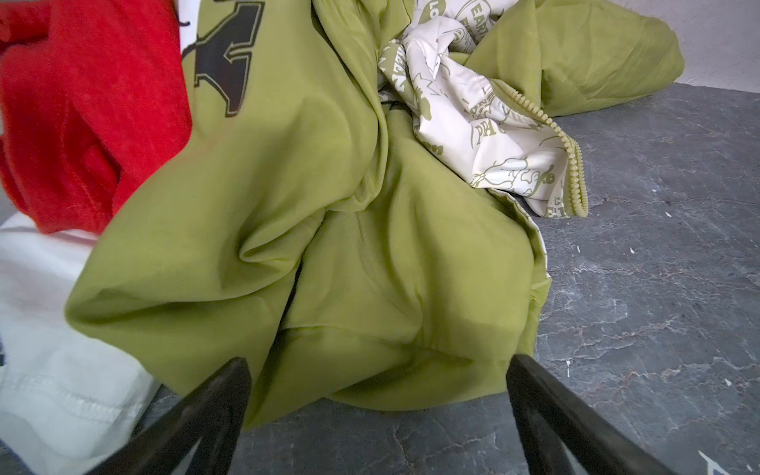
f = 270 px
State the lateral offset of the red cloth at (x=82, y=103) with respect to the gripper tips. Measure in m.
Left 0.125 m.
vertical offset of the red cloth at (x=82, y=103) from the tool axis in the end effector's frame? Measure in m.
Up 0.081 m.
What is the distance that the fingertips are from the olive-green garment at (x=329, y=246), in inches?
2.9 in.
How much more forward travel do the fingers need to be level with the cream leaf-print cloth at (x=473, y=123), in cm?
11.6 cm.
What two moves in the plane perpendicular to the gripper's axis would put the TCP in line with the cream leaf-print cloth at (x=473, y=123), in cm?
Right 6.2 cm, up 6.7 cm.
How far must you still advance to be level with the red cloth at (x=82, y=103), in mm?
63 mm.
